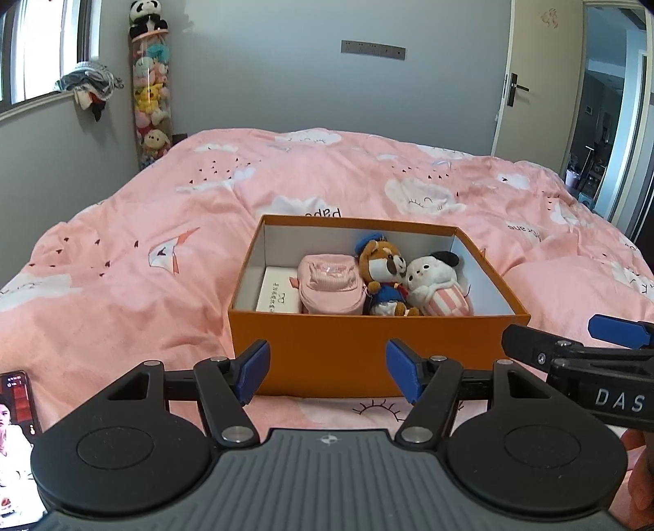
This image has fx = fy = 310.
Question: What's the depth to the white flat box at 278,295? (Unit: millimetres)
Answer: 406 millimeters

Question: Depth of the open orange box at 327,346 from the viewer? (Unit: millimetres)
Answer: 263 millimeters

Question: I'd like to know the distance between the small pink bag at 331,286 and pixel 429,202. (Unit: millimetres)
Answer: 452 millimeters

